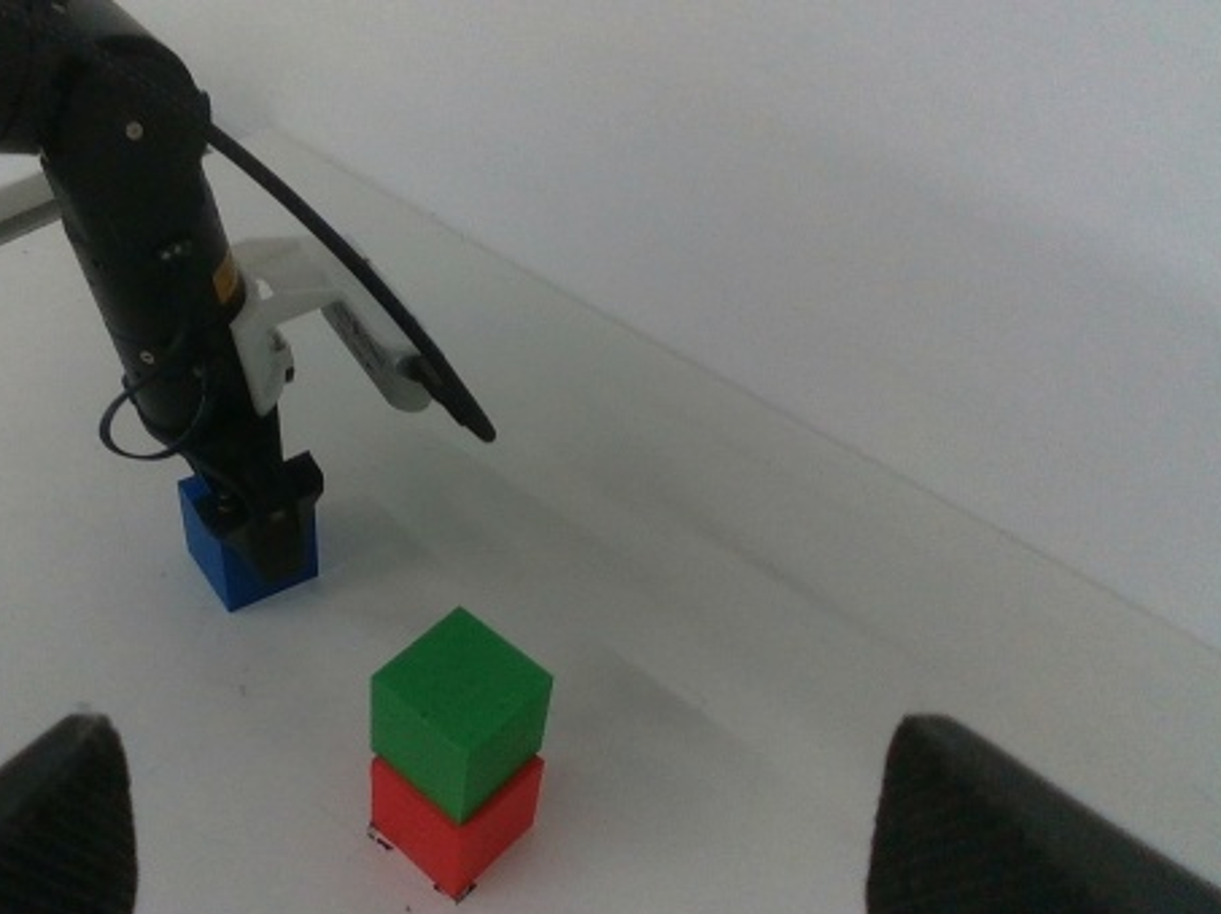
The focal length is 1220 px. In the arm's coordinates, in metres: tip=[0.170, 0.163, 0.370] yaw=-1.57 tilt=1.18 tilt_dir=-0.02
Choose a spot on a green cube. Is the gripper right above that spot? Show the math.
Green cube: at (459, 705)
Spot straight below the gripper: below the picture
Gap right in the picture ≈ 0.016 m
Gap up in the picture ≈ 0.207 m
Picture right, in the arm's axes = (cos(yaw), sin(yaw)) = (cos(-1.57), sin(-1.57)) = (0.001, -1.000)
Picture up, in the arm's axes = (-sin(yaw), cos(yaw)) = (1.000, 0.001)
Move = gap right * picture right + gap up * picture up = 0.016 * (0.001, -1.000) + 0.207 * (1.000, 0.001) = (0.207, -0.016) m
Goal = tip + move = (0.170, 0.163) + (0.207, -0.016) = (0.377, 0.147) m
Length of the move = sqrt(0.207^2 + (-0.016)^2) = 0.208 m
Lined up (within 0.02 m)? 0.208 >= 0.02, so no
